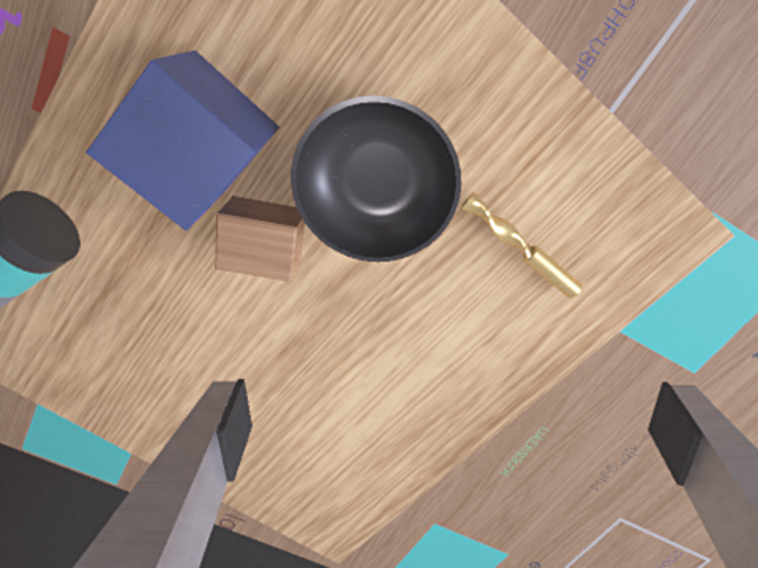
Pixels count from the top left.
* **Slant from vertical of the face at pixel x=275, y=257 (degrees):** 90
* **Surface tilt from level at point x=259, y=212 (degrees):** 89
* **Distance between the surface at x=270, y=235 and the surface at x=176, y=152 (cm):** 7
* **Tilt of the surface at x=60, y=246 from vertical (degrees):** 0
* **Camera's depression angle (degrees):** 62
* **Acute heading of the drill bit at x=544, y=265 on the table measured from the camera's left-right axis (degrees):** 39
